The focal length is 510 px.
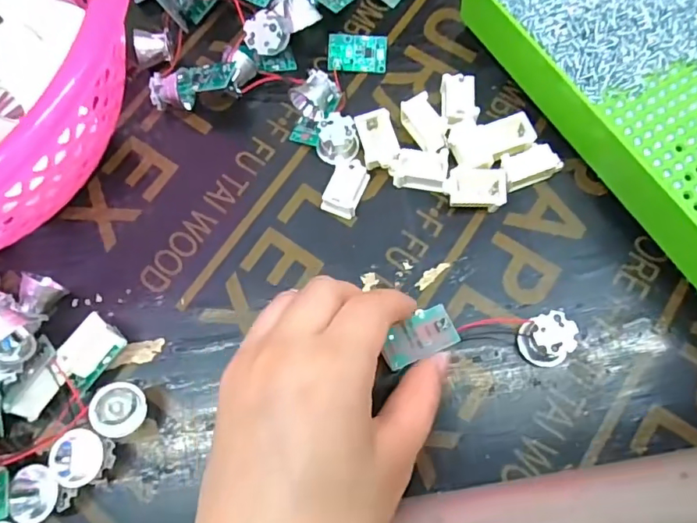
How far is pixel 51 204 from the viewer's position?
0.783ft

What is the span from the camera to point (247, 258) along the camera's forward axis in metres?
0.263

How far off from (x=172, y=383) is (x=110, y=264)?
0.073 metres

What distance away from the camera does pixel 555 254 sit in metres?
0.256

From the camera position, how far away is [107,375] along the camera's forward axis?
248 millimetres

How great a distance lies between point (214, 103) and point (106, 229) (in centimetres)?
9.2

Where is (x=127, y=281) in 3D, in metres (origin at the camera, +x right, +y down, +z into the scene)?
(-0.113, 0.010, 0.263)

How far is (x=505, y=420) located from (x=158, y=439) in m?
0.162

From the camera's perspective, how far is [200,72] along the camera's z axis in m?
0.276

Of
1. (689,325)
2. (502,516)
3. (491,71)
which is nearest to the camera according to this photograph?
(502,516)

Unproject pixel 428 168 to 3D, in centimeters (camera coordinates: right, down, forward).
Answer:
(4.0, -4.7, 25.9)

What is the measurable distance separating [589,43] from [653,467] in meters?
0.202

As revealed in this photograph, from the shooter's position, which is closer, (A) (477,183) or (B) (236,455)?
(B) (236,455)

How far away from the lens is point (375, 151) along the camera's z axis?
262 millimetres

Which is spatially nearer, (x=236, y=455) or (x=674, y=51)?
(x=236, y=455)

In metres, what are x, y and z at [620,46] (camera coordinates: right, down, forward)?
(0.138, -0.109, 0.261)

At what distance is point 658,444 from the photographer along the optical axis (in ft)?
0.745

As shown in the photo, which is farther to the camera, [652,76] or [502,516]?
[652,76]

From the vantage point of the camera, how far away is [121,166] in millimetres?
283

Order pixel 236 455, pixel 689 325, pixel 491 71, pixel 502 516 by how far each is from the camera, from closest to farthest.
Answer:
pixel 236 455
pixel 502 516
pixel 689 325
pixel 491 71

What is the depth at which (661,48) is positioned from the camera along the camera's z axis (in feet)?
0.867

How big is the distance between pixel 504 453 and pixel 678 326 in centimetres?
10.3

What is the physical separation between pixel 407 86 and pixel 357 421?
0.194 meters
